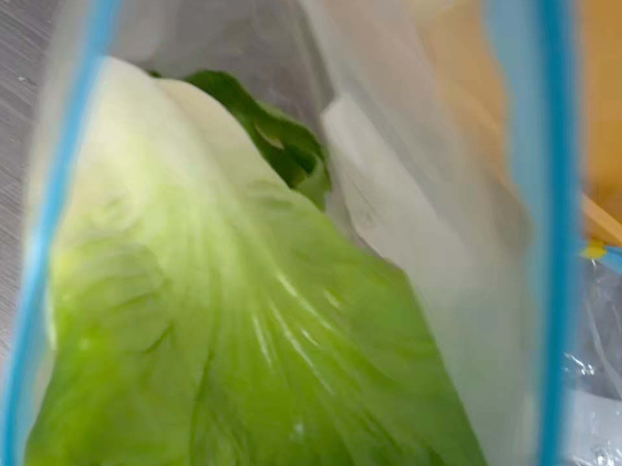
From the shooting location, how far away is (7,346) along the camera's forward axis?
289 millimetres

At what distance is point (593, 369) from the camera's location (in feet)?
1.267

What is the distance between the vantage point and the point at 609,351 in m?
0.389

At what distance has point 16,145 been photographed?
301 millimetres

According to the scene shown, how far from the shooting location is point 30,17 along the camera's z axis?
31.1 centimetres

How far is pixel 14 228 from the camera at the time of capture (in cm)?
29.7

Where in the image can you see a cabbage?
[211,330]

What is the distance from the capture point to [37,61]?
31.0 centimetres
